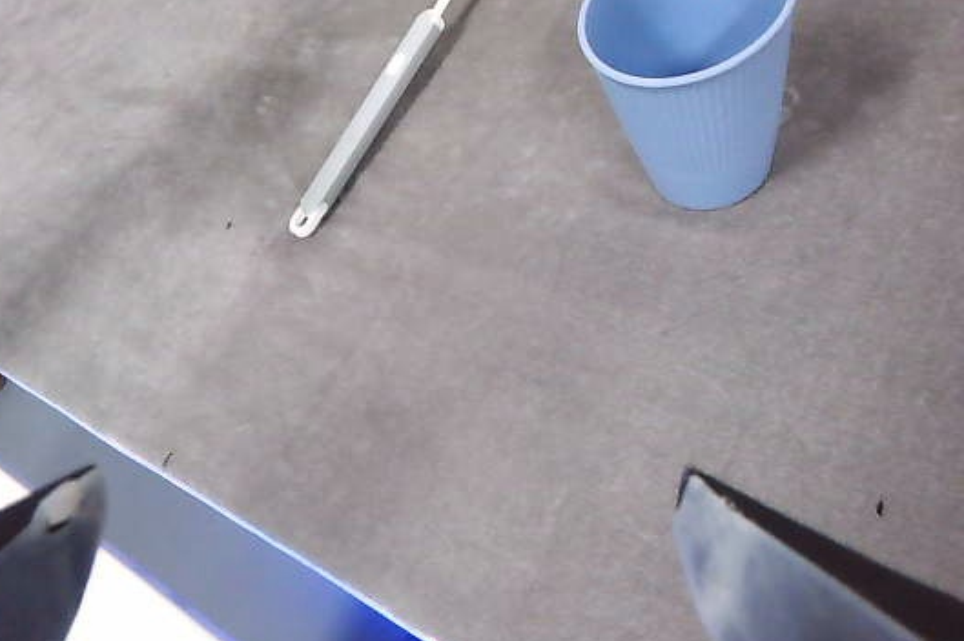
[request] How far do the arm's fingertips sit from the cup (centimetres)?
[reply] about 29.3 cm
